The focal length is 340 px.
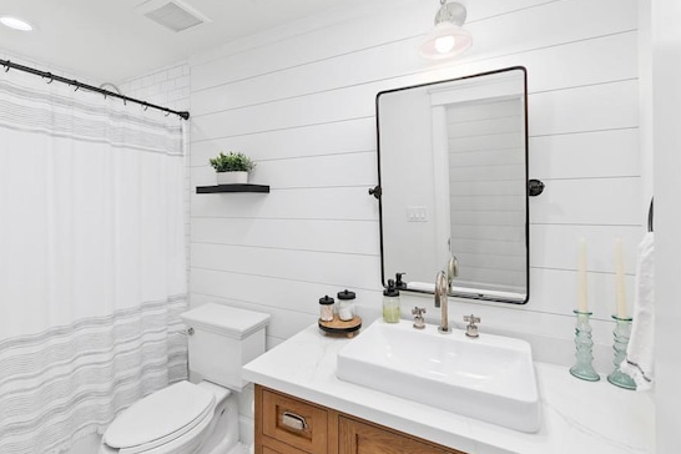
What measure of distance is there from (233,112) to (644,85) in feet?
6.08

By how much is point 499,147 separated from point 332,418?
1.15 m

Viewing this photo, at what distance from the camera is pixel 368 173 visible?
64.1 inches

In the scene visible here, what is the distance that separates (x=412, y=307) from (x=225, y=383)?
108cm

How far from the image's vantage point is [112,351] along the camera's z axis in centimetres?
181

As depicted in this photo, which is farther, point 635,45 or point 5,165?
point 5,165

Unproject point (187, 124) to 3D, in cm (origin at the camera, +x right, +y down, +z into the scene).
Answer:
(-103, -69, 219)

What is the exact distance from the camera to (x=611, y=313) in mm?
1256

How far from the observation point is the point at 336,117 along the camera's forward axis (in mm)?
1685

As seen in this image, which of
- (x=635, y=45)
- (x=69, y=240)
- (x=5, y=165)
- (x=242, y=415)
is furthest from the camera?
(x=242, y=415)

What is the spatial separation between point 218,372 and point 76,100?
1.58m

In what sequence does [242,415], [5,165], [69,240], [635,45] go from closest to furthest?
[635,45]
[5,165]
[69,240]
[242,415]

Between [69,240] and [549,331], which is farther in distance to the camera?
[69,240]

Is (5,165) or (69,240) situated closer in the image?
(5,165)

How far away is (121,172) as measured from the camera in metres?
1.85

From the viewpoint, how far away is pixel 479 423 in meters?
0.96

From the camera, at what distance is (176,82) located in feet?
7.35

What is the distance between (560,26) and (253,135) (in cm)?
149

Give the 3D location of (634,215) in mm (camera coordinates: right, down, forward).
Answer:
(996, -44, 1213)

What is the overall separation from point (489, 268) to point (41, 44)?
2721 mm

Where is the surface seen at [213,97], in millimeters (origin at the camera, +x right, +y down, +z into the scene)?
(-800, -815, 2064)

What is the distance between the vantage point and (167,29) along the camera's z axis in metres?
1.80

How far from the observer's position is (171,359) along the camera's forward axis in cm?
216
